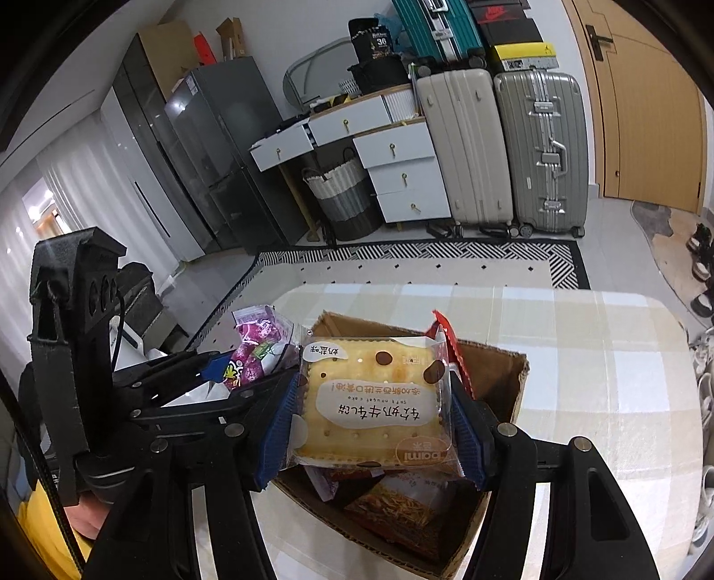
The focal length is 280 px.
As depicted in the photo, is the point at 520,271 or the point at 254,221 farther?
the point at 254,221

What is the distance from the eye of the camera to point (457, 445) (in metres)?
0.09

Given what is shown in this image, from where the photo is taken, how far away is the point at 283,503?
24.7cm

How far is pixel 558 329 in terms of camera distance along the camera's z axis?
11.40 inches

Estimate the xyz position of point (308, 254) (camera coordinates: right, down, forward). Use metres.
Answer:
(-0.420, -0.366, 1.806)

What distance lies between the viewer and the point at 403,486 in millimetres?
192

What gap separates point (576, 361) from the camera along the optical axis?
251mm

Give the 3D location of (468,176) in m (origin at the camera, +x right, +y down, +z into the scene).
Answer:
(0.458, -0.618, 1.116)

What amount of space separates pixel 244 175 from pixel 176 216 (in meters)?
1.50

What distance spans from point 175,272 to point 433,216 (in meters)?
3.34

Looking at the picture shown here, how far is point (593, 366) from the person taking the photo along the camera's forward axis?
236mm

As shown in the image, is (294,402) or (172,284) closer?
(294,402)

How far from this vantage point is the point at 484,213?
1233 mm

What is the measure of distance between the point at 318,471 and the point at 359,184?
1552 millimetres

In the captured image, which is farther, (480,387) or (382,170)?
(382,170)

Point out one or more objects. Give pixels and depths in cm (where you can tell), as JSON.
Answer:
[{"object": "clear-wrapped cracker pack", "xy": [375, 402]}, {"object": "pale checked cloth", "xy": [603, 357], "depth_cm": 23.6}, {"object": "purple bag", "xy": [255, 353]}]

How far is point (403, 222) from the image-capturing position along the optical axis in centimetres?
164.4

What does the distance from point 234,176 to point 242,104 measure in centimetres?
54.8
